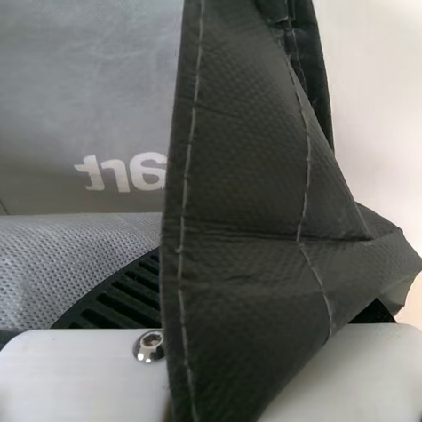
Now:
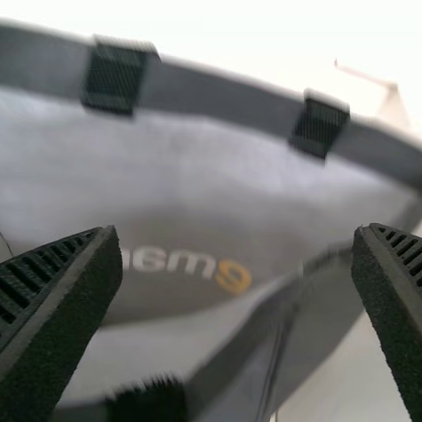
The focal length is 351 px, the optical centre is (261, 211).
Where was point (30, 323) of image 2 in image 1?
on the gripper
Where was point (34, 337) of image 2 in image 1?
on the gripper
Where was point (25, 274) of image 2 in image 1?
on the gripper
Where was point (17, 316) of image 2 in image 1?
on the gripper
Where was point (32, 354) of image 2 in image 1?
on the gripper
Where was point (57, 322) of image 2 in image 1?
on the gripper
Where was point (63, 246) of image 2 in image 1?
on the gripper
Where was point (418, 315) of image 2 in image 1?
on the gripper
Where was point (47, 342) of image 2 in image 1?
on the gripper
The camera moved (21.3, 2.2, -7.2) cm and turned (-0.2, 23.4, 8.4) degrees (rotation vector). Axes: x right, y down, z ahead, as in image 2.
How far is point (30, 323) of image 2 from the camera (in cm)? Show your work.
Same point in image 1: it moves with the camera, so can't triangulate
Depth ~ 7.3 cm
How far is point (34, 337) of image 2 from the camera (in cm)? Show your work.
Same point in image 1: it moves with the camera, so can't triangulate
Depth ~ 7.0 cm
